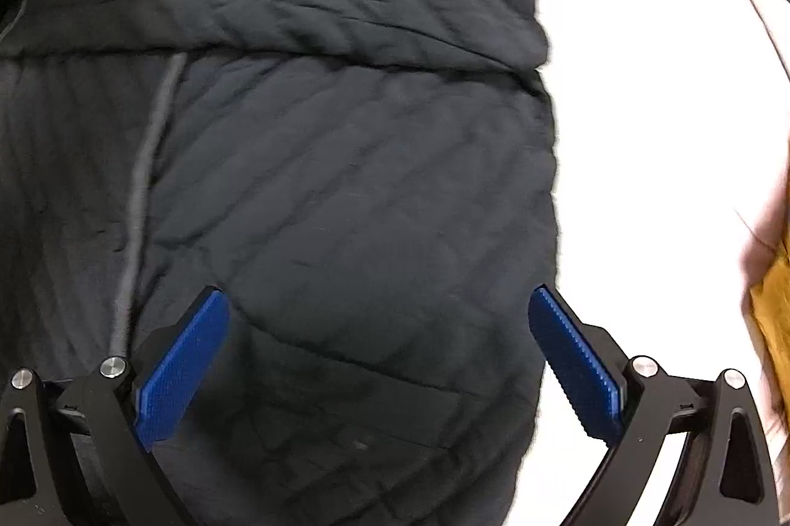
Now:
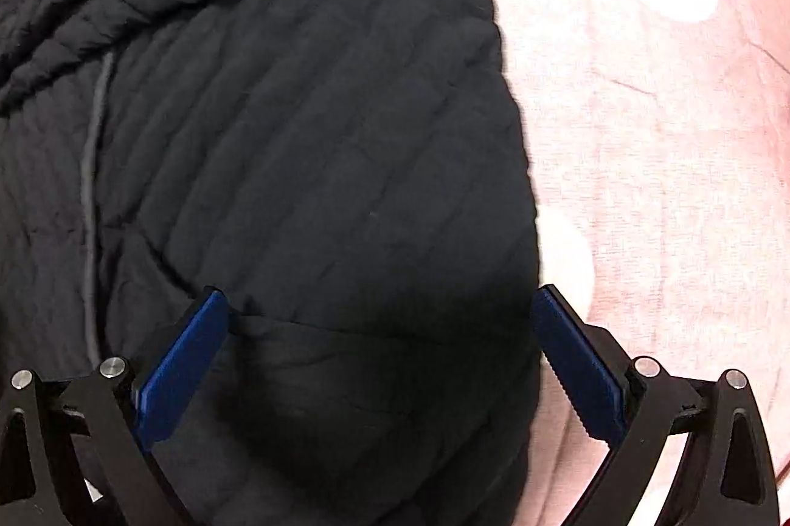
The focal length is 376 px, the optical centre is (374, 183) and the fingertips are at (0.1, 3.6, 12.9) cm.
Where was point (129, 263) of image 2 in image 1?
[180, 284]
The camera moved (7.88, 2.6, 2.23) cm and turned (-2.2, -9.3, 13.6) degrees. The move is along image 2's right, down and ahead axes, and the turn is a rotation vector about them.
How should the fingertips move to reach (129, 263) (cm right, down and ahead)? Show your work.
Same point in image 1: (180, 284)
Lens distortion: too large to triangulate
Depth by eye: about 17.3 cm
Right of the camera: about -13.6 cm
Down from the camera: about 4.4 cm
From the fingertips = (right, down, depth) - fingertips = (-13.6, 4.4, 17.3) - (0.1, 3.6, 12.9) = (-13.7, 0.8, 4.4) cm
Between the fingers? no
